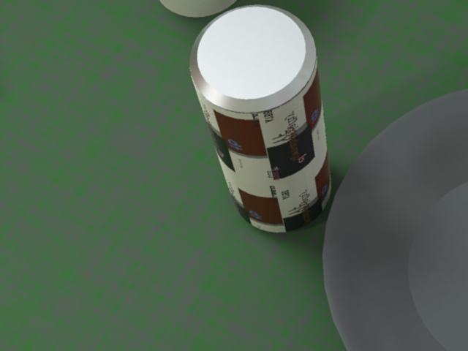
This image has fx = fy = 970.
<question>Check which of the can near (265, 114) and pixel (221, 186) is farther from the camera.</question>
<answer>pixel (221, 186)</answer>
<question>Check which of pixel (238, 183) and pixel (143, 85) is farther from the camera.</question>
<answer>pixel (143, 85)</answer>
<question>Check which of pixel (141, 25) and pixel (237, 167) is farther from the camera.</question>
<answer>pixel (141, 25)</answer>
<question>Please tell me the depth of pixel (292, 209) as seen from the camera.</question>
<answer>approximately 48.0 cm</answer>
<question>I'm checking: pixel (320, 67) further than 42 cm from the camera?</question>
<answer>yes</answer>
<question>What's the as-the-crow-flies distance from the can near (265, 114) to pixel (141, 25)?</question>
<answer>approximately 20.8 cm</answer>
